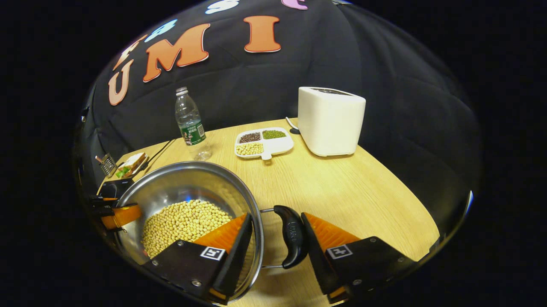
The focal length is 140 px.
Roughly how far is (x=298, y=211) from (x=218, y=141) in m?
0.365

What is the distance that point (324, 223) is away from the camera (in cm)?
10.7

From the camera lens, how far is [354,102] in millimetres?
204

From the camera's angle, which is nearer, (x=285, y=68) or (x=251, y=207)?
(x=251, y=207)

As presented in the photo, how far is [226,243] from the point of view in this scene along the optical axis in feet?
0.261

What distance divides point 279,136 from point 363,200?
0.931 feet

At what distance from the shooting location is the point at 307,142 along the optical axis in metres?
0.319

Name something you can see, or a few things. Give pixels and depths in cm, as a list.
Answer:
- pot [183,192]: 20.2 cm

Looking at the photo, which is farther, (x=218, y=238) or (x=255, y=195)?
(x=255, y=195)

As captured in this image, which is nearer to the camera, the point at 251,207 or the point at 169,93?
the point at 251,207

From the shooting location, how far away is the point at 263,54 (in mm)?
429

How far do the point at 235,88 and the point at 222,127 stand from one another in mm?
214

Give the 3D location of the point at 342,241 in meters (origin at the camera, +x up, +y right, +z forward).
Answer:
(-0.072, 0.050, 0.073)

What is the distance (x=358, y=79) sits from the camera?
1.742 feet

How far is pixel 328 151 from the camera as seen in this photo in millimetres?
277

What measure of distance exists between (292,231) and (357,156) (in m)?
0.276

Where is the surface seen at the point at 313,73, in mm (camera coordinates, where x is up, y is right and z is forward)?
(445, 181, 512)

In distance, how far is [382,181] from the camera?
21.2 cm
